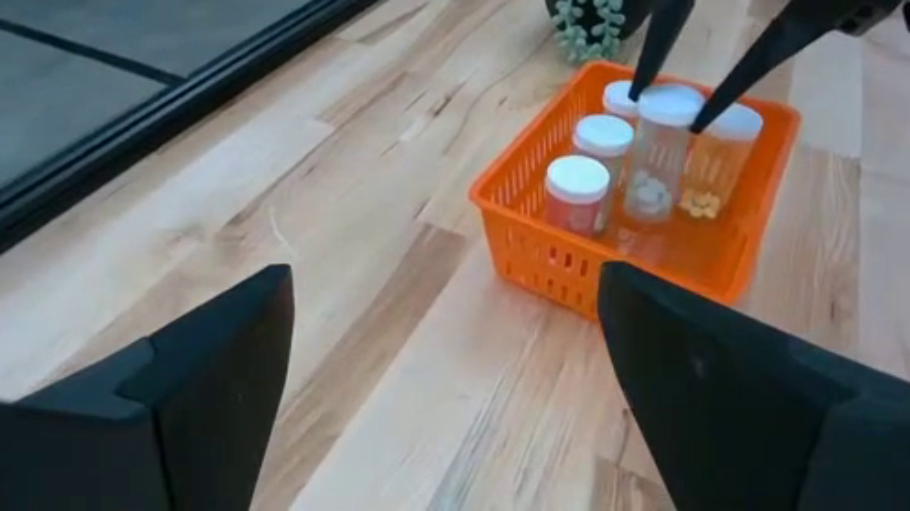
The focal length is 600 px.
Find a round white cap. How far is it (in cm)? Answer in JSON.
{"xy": [736, 125], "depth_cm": 28.3}
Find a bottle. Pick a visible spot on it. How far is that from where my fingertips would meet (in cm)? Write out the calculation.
Where the fingertips would meet: pixel (452, 291), depth ≈ 11.0 cm
Bottle: pixel (579, 174), depth ≈ 25.7 cm
Forward = object depth - fingertip depth = 25.7 - 11.0 = 14.7 cm
Right of the fingertips ≈ 6.9 cm
Down from the fingertips ≈ -2.4 cm
Total distance = sqrt(forward^2 + right^2 + down^2) = sqrt(14.7^2 + 6.9^2 + (-2.4)^2) = 16.4 cm
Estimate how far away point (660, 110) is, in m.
0.254
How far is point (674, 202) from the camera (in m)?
0.284
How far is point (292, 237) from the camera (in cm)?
32.9
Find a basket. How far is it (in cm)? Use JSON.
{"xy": [696, 251], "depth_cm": 30.2}
